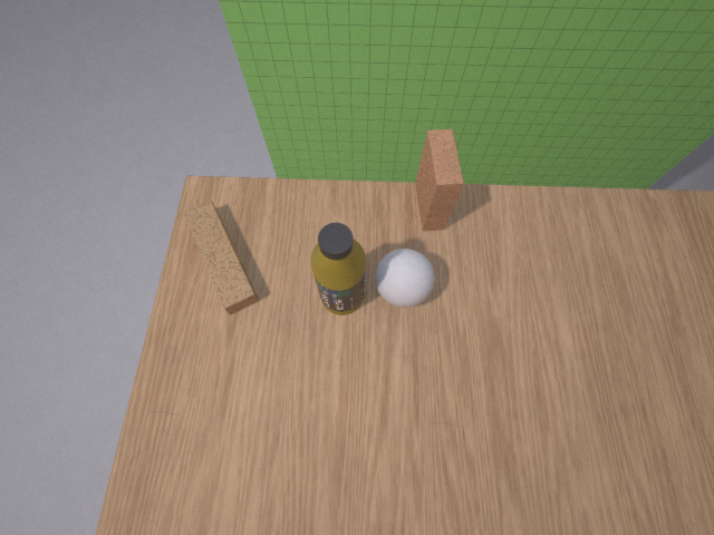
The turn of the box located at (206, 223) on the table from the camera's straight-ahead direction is 28 deg.
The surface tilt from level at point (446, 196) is 90 deg.
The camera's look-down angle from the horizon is 67 deg.
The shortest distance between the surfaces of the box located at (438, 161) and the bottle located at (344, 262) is 10.6 cm.
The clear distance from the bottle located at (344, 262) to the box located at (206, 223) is 7.3 cm.
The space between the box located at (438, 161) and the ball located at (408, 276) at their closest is 5.0 cm.
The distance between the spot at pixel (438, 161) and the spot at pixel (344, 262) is 16.4 cm.
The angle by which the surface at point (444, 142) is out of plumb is 90 deg.
